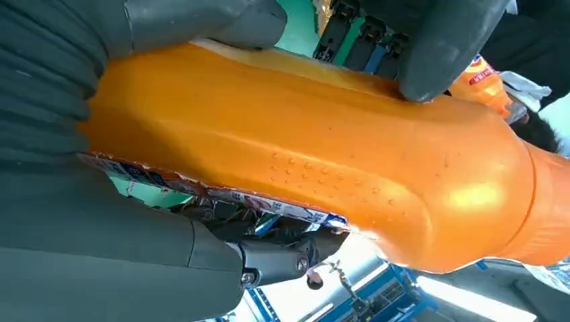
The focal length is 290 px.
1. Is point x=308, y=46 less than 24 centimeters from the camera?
no
